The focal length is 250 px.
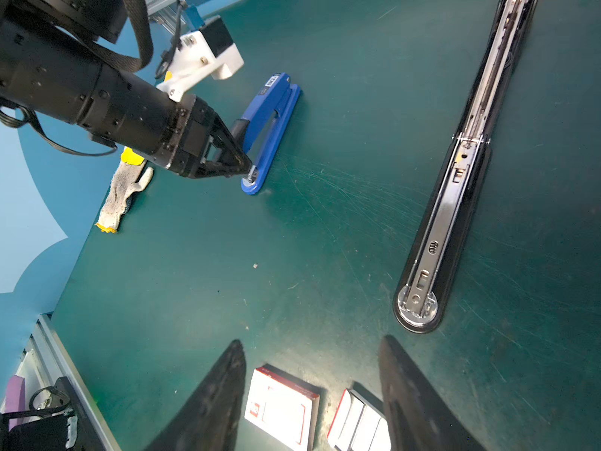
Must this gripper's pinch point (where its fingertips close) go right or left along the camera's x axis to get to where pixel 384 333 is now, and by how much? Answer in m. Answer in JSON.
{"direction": "right", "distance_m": 0.068}

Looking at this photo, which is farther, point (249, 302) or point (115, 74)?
point (249, 302)

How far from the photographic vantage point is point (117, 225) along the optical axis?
1.663 ft

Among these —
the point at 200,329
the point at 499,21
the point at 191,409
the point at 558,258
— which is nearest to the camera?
the point at 191,409

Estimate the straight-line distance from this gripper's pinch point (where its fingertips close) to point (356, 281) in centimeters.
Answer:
14.8

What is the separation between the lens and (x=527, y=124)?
0.193 m

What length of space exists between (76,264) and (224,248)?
1.490 feet

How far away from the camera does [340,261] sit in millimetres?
249

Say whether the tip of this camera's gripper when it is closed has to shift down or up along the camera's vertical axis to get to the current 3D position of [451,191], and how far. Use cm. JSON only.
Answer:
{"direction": "up", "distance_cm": 6.8}

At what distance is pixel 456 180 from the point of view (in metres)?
0.188

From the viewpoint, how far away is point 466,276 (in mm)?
193

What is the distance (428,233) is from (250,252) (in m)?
0.202

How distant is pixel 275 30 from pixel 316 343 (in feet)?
1.465

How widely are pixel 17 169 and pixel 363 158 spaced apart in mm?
675

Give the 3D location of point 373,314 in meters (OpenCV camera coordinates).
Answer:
(0.064, 0.071, 0.223)

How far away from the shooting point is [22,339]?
1.931 feet

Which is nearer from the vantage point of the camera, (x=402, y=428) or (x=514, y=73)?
(x=402, y=428)

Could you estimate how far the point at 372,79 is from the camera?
0.920ft

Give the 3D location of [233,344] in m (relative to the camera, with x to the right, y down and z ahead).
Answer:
(-0.024, 0.040, 0.095)

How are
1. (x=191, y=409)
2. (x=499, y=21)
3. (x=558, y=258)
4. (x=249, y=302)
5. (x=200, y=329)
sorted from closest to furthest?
(x=191, y=409), (x=558, y=258), (x=499, y=21), (x=249, y=302), (x=200, y=329)

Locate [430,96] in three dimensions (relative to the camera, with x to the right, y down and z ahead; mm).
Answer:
(129, -121, 240)

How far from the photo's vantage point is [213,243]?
354mm

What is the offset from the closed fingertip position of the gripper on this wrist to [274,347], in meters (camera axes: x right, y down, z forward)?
(-0.028, 0.070, 0.168)

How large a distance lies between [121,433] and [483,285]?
1.494 feet

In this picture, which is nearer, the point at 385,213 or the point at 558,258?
the point at 558,258

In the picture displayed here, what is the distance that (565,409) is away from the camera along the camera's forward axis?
15.3 cm
